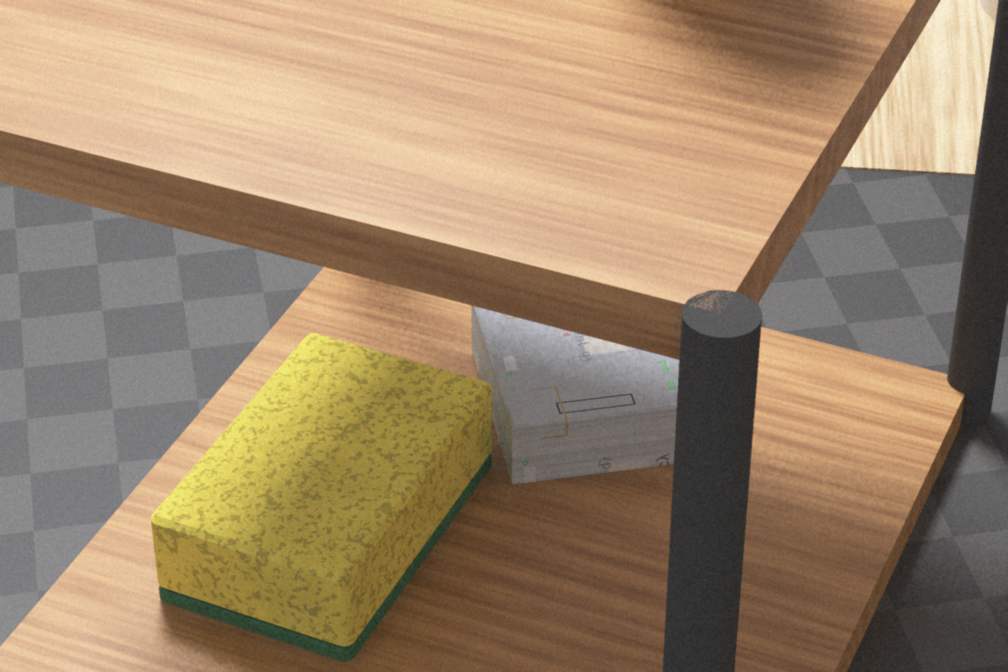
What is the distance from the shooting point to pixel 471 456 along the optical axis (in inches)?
34.68

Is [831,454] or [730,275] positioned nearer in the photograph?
[730,275]

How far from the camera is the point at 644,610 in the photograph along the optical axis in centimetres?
84.5

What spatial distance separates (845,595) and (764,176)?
0.916ft

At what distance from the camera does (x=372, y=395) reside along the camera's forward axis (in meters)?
0.88

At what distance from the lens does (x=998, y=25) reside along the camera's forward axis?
2.788ft

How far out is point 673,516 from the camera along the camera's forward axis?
597mm

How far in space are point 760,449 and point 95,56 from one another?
13.67 inches

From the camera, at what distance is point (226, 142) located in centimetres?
62.1

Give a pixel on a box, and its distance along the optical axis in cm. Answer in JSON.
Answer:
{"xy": [573, 400], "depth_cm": 89.2}

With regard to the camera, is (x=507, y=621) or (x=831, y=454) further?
(x=831, y=454)

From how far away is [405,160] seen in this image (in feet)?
2.02

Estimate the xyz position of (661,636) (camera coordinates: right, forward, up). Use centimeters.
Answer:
(5.3, 83.5, -10.1)

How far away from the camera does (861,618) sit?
33.34 inches

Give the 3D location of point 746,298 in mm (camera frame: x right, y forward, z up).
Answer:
(55, 568, 9)

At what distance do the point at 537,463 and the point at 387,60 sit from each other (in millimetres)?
271

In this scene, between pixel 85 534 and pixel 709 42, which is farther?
pixel 85 534
